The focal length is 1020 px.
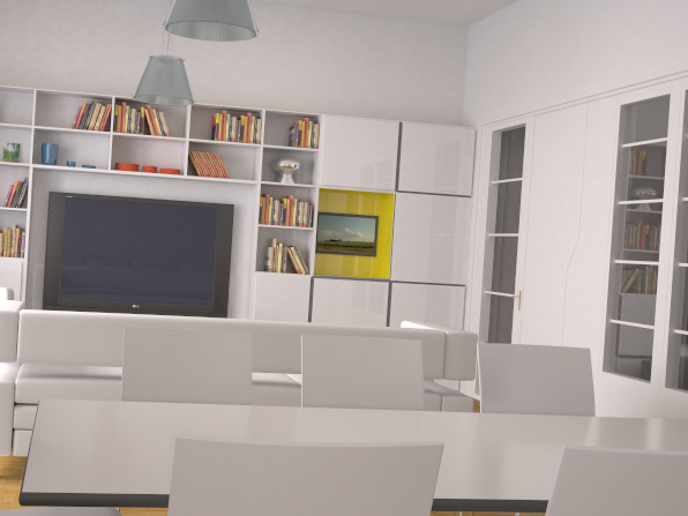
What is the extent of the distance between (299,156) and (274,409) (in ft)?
21.0

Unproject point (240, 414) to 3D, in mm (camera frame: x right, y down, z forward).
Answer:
(-321, 488, 3162)

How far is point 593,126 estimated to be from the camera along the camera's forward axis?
297 inches

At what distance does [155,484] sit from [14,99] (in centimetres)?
738

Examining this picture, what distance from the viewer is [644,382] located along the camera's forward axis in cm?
671

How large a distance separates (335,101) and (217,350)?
20.5ft

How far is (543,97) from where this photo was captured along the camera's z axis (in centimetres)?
837

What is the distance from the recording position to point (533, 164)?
8.46 m

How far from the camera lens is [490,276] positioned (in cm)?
934

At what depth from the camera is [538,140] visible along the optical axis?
331 inches

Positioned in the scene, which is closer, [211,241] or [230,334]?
[230,334]

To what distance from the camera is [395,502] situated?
181 cm

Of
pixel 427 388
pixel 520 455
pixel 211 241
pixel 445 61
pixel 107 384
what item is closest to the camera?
pixel 520 455

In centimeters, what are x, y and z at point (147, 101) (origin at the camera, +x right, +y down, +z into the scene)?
(-145, -115, 745)

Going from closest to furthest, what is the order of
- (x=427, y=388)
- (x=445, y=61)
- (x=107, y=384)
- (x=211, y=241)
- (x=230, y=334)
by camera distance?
(x=230, y=334) → (x=107, y=384) → (x=427, y=388) → (x=211, y=241) → (x=445, y=61)

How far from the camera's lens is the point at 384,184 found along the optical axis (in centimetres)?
945

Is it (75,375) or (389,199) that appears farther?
(389,199)

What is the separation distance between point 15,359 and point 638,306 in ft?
13.3

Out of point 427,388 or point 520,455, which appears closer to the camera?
point 520,455

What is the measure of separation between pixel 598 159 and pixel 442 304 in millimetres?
2603

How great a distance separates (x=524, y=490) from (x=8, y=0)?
7.86m

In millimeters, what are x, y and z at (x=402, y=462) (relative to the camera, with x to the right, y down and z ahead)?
(100, 354, 1781)

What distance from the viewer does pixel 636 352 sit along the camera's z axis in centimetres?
690
